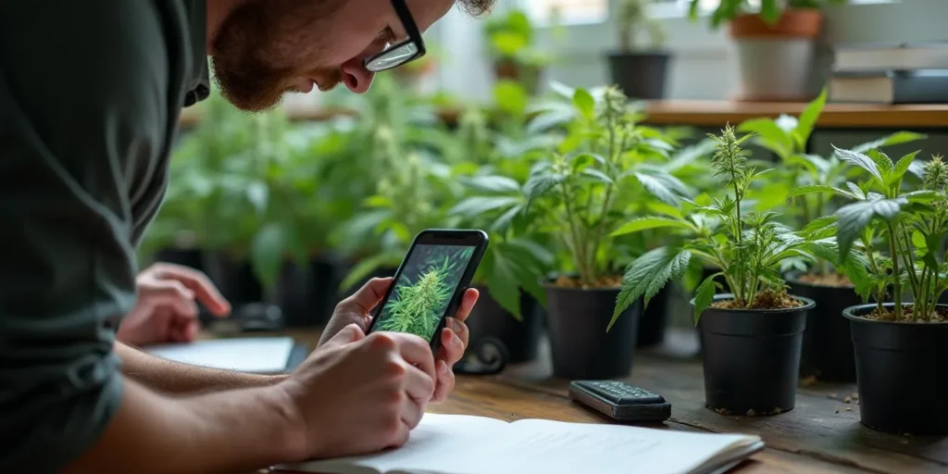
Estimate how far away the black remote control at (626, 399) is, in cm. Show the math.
Edges: (569, 385), (669, 418)
Real size parallel to the image plane: about 12.1 cm
Apparent size = sqrt((669 - 569)^2 + (418 - 385)^2) = 105 px
Focal length: about 1060 px
Depth = focal length * real size / apparent size = 1060 * 12.1 / 105 = 122.2 cm
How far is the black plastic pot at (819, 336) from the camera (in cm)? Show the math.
Edges: (824, 284), (824, 381)
Real size parallel to the image plane: about 12.8 cm
Apparent size = 381 - 284 = 97 px
Depth = focal length * real size / apparent size = 1060 * 12.8 / 97 = 139.9 cm
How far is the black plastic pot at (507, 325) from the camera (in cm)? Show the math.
Edges: (486, 286), (486, 364)
Real size parallel to the image plane: about 11.9 cm
Apparent size = 364 - 286 = 78 px
Depth = focal length * real size / apparent size = 1060 * 11.9 / 78 = 161.7 cm
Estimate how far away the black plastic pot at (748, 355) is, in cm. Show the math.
Edges: (755, 308), (755, 415)
Real size parallel to the image plane: about 12.5 cm
Apparent size = 415 - 308 = 107 px
Depth = focal length * real size / apparent size = 1060 * 12.5 / 107 = 123.8 cm
